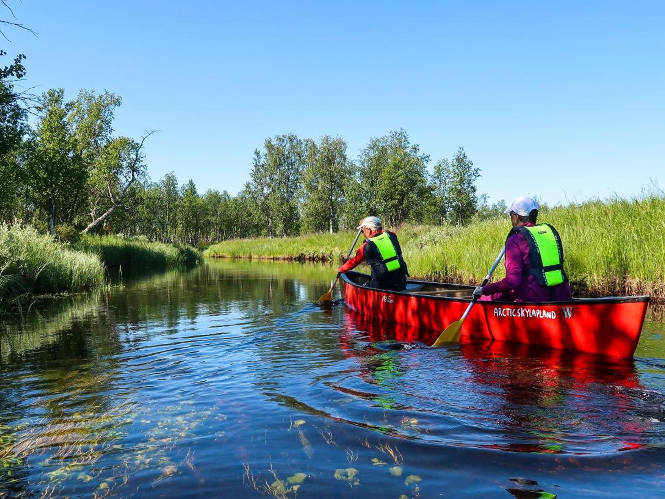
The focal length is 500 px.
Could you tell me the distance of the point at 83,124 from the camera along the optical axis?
40893 mm

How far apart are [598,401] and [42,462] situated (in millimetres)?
5090

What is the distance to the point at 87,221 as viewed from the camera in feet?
156

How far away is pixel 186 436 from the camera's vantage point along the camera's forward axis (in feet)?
14.1

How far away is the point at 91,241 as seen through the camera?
96.7ft

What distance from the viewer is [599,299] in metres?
6.55

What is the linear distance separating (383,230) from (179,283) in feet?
45.2

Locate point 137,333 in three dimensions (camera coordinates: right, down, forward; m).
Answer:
(-3.98, 1.70, 9.89)

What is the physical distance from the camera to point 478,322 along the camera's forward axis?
27.3 ft

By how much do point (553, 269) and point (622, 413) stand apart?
3188 millimetres

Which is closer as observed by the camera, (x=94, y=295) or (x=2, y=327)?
(x=2, y=327)

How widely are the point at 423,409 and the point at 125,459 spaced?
275 centimetres

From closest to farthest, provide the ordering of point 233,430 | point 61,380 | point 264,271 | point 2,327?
point 233,430, point 61,380, point 2,327, point 264,271

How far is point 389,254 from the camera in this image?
11.3 meters

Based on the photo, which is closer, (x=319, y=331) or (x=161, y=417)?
(x=161, y=417)

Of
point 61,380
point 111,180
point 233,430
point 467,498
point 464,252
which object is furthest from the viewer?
point 111,180

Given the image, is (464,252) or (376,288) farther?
(464,252)

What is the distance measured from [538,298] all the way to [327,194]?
198ft

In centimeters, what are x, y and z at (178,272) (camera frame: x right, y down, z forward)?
(-975, 146, 3108)

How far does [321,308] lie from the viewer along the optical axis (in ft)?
45.5

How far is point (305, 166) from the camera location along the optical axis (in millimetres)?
75364

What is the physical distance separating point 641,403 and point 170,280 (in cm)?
2201

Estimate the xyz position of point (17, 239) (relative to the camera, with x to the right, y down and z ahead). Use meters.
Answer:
(-10.11, -0.34, 15.52)
